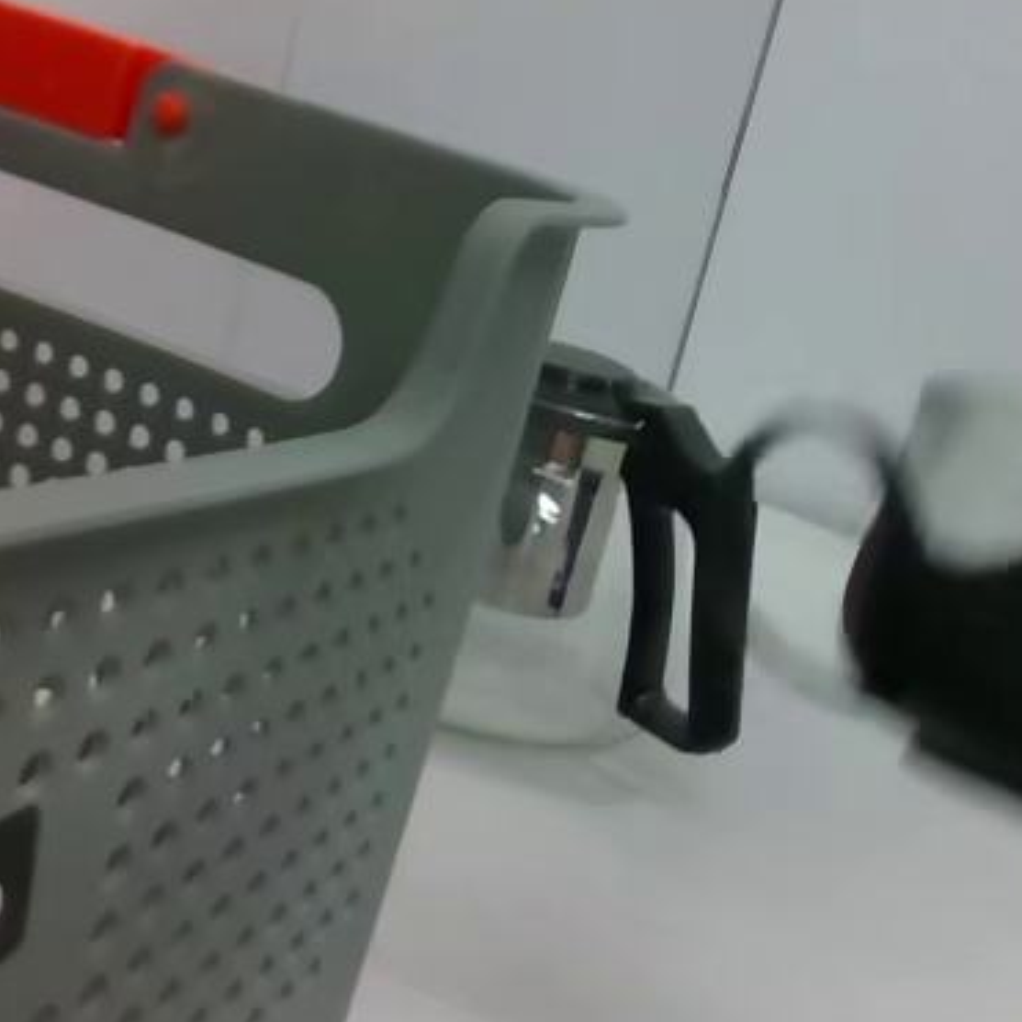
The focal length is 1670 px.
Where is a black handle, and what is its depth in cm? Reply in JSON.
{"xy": [676, 472], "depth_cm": 50.7}
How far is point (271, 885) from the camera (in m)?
0.275
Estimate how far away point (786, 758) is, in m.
0.590
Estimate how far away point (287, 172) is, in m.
0.356
